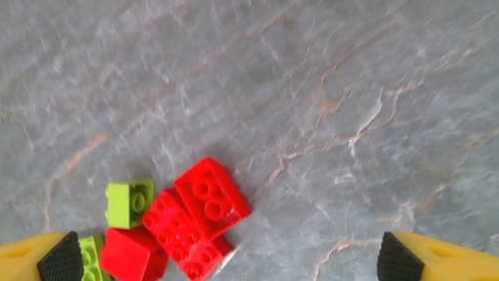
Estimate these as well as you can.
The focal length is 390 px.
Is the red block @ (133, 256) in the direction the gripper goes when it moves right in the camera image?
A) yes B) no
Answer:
B
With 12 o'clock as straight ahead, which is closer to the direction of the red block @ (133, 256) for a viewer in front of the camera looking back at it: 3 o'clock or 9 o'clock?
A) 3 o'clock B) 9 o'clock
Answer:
A
